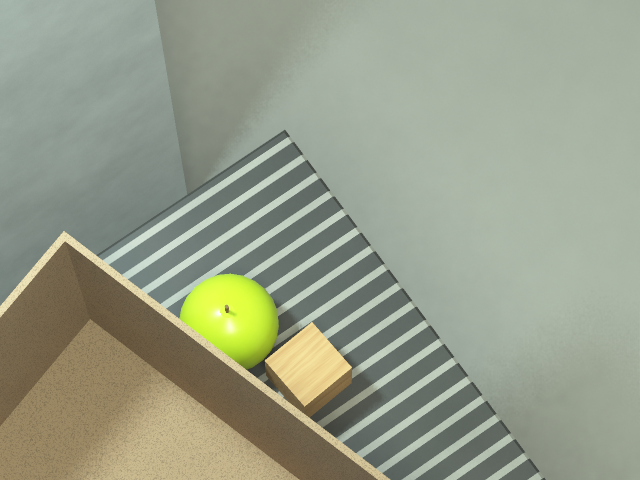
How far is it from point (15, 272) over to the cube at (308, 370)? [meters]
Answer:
0.66
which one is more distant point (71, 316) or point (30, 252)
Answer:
point (30, 252)
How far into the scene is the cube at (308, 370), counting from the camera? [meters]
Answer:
1.68
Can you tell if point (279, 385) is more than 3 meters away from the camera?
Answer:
No
